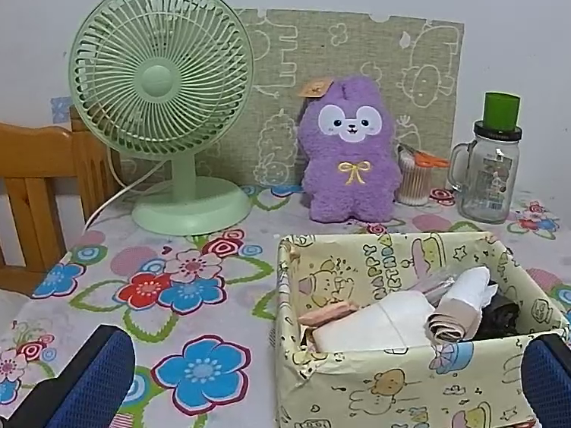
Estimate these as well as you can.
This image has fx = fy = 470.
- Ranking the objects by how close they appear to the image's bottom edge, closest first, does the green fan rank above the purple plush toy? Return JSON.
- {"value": "no"}
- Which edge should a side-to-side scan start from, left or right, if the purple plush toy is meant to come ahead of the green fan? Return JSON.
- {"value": "right"}
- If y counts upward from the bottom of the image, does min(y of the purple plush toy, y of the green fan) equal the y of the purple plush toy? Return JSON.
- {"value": "yes"}
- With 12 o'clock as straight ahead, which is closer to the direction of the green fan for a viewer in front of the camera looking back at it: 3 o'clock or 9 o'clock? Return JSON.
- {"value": "3 o'clock"}
